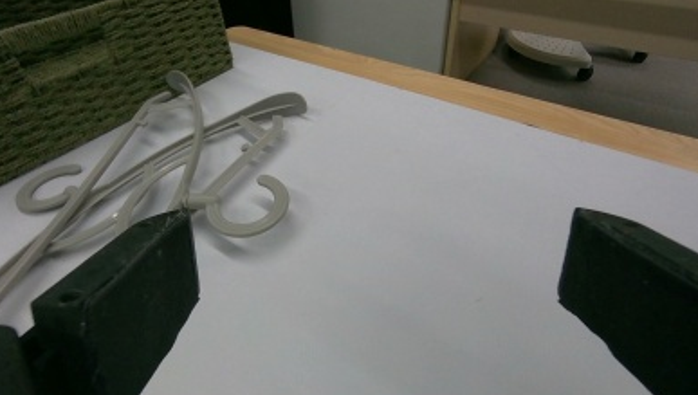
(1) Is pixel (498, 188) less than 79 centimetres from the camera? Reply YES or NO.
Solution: YES
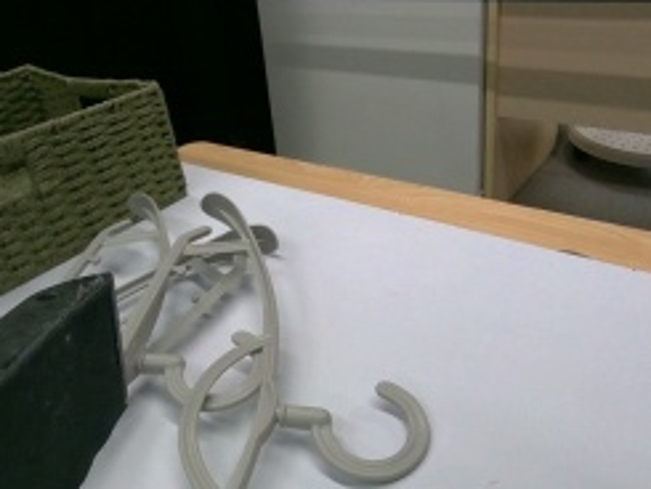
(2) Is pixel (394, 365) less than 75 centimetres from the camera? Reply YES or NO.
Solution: YES
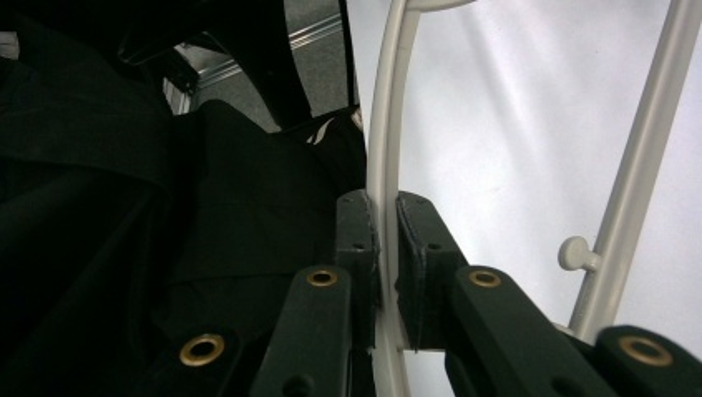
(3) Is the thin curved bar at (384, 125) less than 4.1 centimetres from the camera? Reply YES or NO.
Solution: NO
